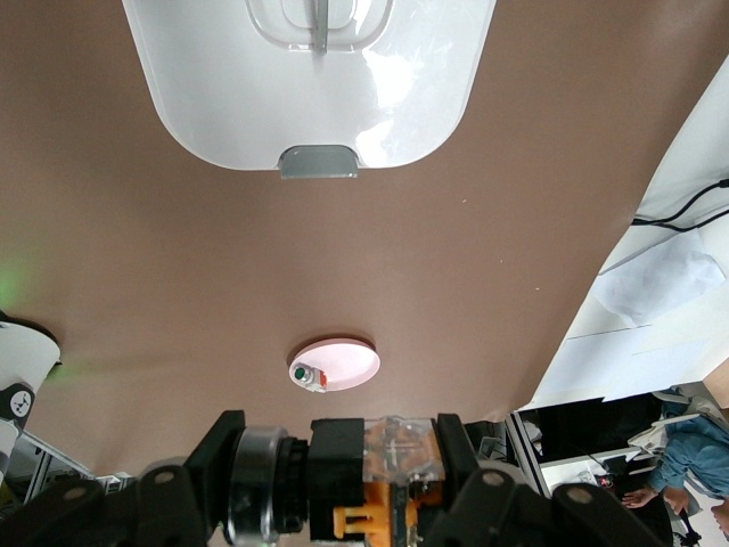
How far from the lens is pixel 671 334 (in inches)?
41.57

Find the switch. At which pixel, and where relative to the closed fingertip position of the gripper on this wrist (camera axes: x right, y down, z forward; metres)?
(376,466), offset (0.013, -0.008, -0.038)

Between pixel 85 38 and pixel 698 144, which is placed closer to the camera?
pixel 85 38

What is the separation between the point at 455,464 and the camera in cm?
12.3

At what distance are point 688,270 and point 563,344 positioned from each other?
0.29 meters

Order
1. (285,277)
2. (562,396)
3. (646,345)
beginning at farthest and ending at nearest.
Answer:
(562,396) → (646,345) → (285,277)

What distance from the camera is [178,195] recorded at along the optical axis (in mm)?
545

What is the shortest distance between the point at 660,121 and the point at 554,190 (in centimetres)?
15.1

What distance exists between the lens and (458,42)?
0.31 m

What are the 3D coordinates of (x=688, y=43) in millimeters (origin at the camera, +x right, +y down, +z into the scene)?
(361, -264, 494)

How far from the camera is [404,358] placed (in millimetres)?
933

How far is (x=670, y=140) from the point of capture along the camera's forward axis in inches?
23.48

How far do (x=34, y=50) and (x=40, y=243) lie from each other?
26.0 centimetres

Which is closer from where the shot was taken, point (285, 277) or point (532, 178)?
point (532, 178)

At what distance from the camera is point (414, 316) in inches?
32.30

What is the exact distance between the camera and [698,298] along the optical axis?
0.94 m

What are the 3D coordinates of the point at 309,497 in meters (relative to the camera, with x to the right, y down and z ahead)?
(-0.017, 0.062, 0.124)

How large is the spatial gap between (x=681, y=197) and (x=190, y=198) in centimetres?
73.8
